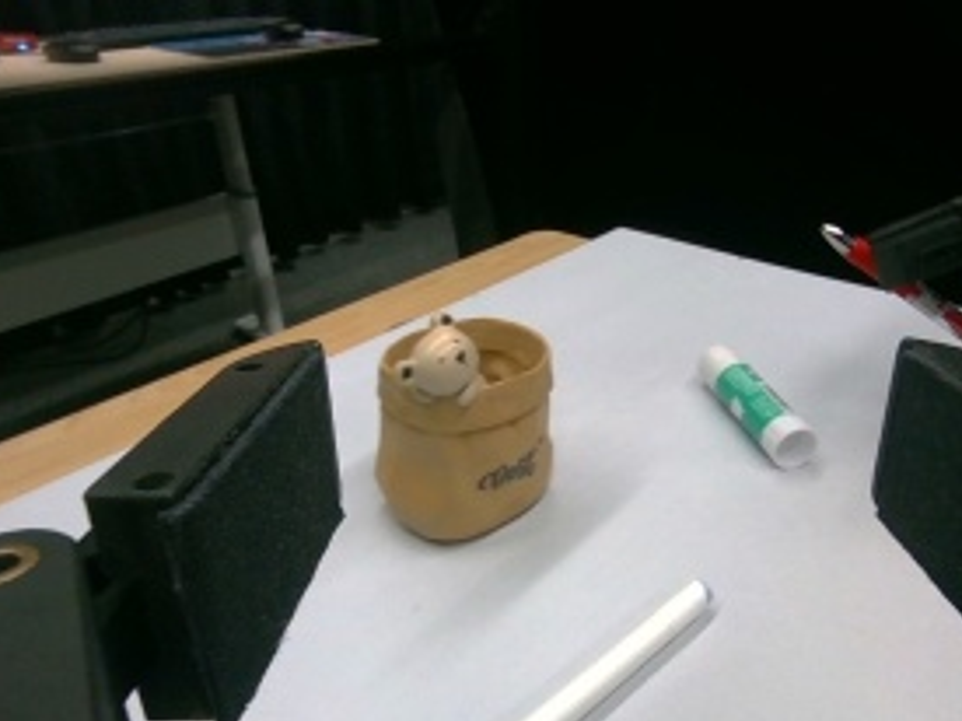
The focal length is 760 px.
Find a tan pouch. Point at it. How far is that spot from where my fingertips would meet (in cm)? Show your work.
Where the fingertips would meet: pixel (588, 387), depth ≈ 10.8 cm
Tan pouch: pixel (460, 453), depth ≈ 32.1 cm
Forward = object depth − fingertip depth = 32.1 − 10.8 = 21.3 cm
Right of the fingertips ≈ -4.5 cm
Down from the fingertips ≈ 1.8 cm
Distance = √(forward² + right² + down²) = √(21.3² + (-4.5)² + 1.8²) = 21.8 cm
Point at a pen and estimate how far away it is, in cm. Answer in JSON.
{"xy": [851, 246], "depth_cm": 37.2}
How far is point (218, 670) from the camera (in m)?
0.079
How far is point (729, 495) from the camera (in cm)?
37.7
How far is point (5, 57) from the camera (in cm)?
124.4
